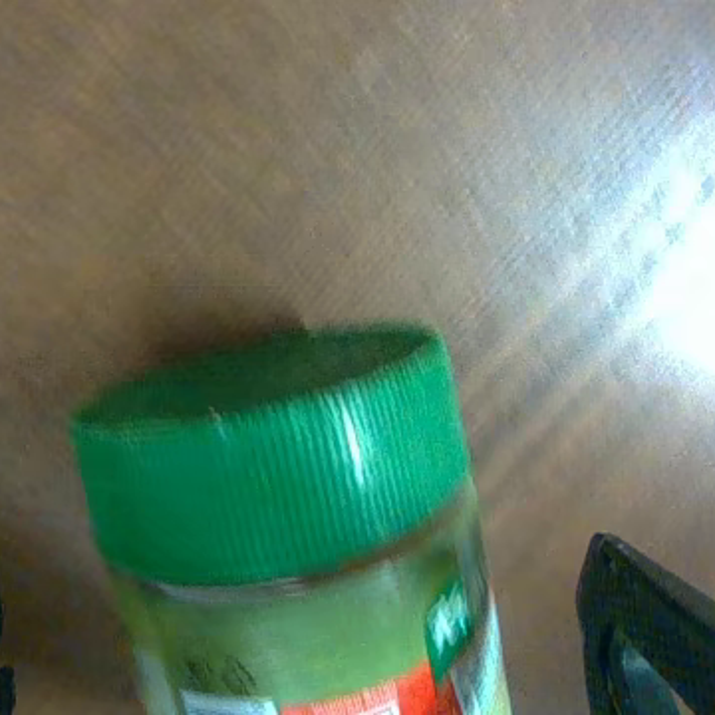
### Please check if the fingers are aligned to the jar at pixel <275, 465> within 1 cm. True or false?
false

